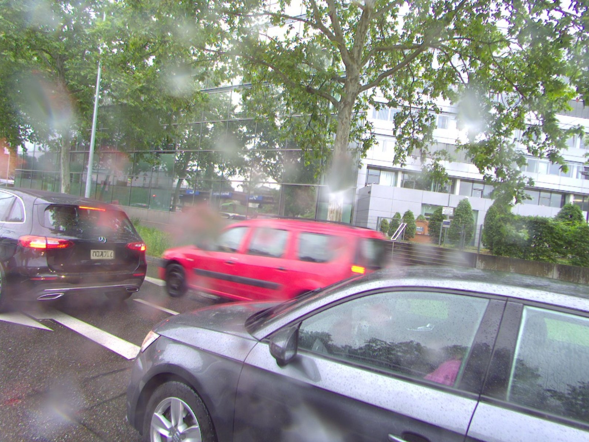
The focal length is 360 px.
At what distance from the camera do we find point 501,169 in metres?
8.33

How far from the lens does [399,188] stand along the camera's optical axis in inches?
1735

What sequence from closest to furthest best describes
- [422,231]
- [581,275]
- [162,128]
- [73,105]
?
[581,275]
[73,105]
[162,128]
[422,231]

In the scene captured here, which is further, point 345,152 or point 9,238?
point 345,152

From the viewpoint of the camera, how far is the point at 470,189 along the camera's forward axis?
45.7 meters

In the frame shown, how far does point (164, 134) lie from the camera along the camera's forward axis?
21340 millimetres

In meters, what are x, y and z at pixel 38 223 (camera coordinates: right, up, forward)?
(-3.11, -0.03, 4.56)

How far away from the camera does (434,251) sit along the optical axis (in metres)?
17.9

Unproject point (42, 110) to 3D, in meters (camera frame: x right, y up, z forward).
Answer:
(-11.12, 4.69, 16.70)

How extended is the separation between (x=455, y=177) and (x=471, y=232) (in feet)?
88.4

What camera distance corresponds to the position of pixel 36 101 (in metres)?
16.8

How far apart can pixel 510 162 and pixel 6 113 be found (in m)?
23.8

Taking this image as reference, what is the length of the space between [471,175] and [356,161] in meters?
36.3

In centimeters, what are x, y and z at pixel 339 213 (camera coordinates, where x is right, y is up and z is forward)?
(125, 20, 986)

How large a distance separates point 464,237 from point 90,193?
57.0ft

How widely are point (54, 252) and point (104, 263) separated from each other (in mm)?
580

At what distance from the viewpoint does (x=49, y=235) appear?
15.0ft

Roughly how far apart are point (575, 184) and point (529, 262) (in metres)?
39.4

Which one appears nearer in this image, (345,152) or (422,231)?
(345,152)

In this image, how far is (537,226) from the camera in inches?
579

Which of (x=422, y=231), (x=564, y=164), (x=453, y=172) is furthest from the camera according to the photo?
(x=453, y=172)

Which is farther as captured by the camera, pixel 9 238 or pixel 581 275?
pixel 581 275

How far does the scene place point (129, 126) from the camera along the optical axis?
18993 millimetres
